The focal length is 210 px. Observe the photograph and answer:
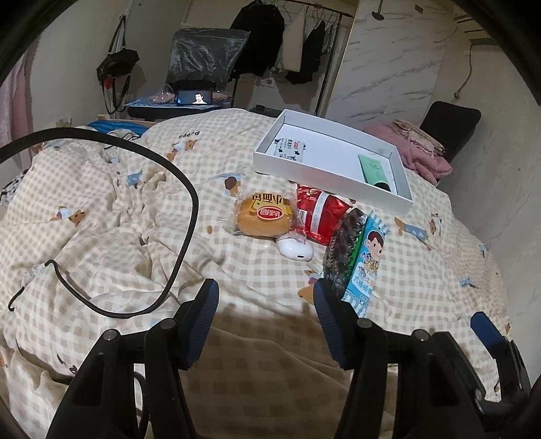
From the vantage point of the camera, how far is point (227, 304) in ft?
0.540

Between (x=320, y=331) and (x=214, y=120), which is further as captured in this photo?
(x=214, y=120)

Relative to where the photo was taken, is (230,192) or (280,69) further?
(280,69)

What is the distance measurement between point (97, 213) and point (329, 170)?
40.2cm

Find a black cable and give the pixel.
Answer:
(195, 209)

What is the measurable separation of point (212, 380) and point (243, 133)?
40.2cm

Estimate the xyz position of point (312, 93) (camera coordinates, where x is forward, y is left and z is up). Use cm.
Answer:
(147.4, -41.2, 118.3)

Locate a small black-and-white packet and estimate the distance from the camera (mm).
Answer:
(287,149), 338 mm

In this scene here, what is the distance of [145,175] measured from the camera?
0.330 meters

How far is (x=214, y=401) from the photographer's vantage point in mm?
82

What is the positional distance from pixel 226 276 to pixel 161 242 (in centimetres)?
8.7

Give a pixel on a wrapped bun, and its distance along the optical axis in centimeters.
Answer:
[265,216], 22.5 centimeters

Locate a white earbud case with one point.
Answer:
[295,249]

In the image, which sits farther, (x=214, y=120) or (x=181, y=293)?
(x=214, y=120)

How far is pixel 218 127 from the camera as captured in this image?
0.396 m

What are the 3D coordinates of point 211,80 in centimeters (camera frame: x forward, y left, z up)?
(94.5, 31.1, 87.6)

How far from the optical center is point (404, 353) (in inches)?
2.27

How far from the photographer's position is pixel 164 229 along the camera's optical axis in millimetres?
226

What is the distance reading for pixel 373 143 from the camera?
38.8 centimetres

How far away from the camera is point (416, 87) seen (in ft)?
2.777

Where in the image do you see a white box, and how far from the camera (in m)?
(267,161), 0.302 m

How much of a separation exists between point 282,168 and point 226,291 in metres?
0.204

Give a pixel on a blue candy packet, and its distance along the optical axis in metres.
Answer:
(367,260), 0.216 metres
